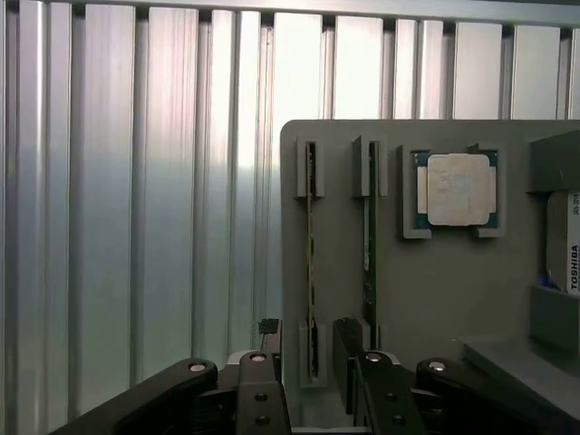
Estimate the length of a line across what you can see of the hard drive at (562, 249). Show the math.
True size ≈ 5.8 cm
Edge pixels: (562, 192), (562, 289)
Size in the image = 289 - 192 = 97 px
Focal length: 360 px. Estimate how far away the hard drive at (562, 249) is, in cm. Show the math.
Distance from the camera = focal length * true size / size in the image = 360 * 5.8 / 97 = 21.5 cm
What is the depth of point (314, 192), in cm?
20.7
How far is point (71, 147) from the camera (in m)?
0.23
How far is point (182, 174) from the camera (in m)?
0.23
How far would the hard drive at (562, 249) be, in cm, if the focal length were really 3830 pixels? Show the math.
Distance from the camera = focal length * true size / size in the image = 3830 * 5.8 / 97 = 229.0 cm
